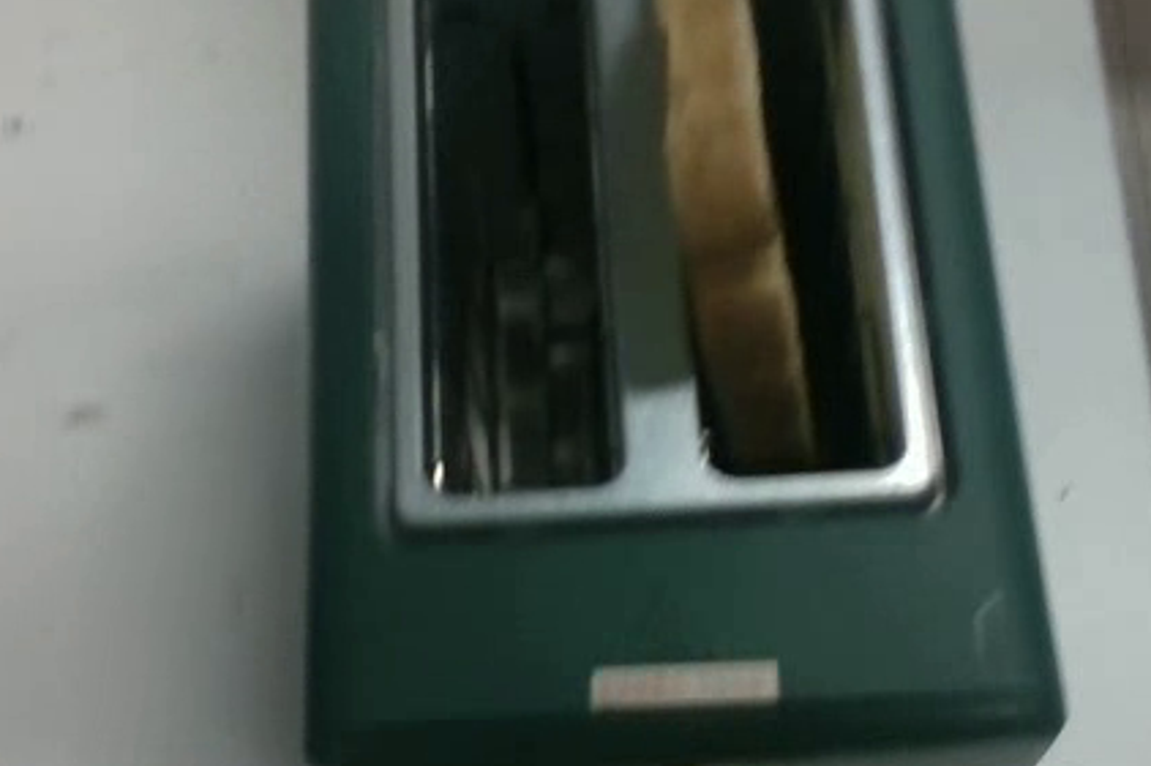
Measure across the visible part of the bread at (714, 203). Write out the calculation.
Physical span: about 1.5 cm
Edges: (676, 209), (776, 194)
Span in the image = sqrt((776 - 676)^2 + (209 - 194)^2) = 101 px
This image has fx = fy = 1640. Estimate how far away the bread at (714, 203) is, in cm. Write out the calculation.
Depth = focal length * physical span / span in the image = 1640 * 1.5 / 101 = 24.4 cm
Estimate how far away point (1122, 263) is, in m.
0.46
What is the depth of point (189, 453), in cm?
46.3
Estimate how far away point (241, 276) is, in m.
0.48
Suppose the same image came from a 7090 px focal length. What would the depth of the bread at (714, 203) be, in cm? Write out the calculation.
Depth = focal length * physical span / span in the image = 7090 * 1.5 / 101 = 105.3 cm
